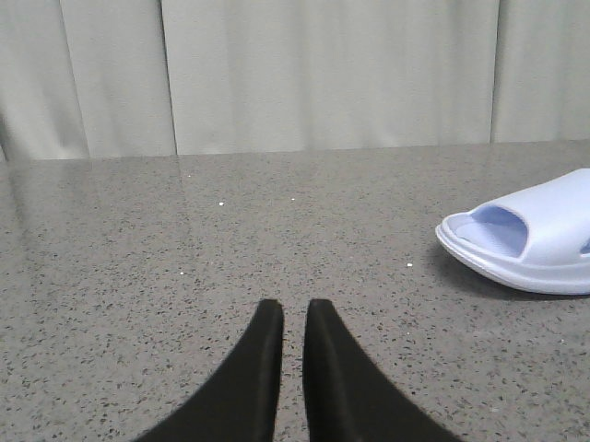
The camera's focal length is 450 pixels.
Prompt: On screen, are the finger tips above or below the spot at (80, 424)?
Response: Above.

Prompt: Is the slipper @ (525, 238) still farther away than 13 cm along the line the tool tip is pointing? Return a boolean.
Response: True

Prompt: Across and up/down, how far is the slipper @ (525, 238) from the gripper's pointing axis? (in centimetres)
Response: Right by 15.5 cm; down by 5.7 cm.

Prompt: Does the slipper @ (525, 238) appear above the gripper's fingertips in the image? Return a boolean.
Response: True.

